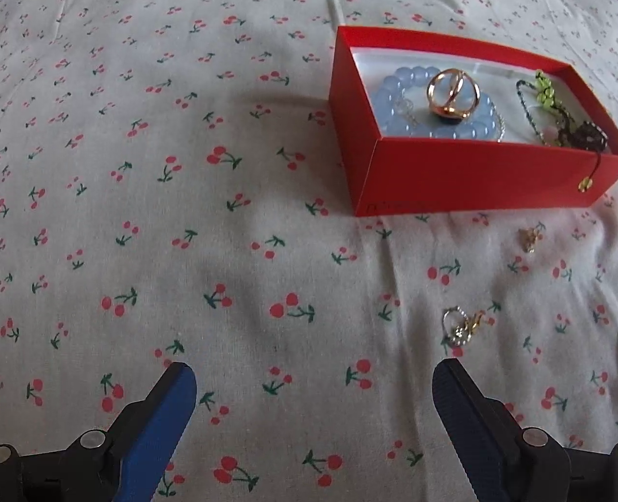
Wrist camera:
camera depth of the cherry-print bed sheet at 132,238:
16 centimetres.
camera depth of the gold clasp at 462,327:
16 centimetres.
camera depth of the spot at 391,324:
16 centimetres.
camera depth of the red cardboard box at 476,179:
16 centimetres.
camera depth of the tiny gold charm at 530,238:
18 centimetres.
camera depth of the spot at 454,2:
28 centimetres.
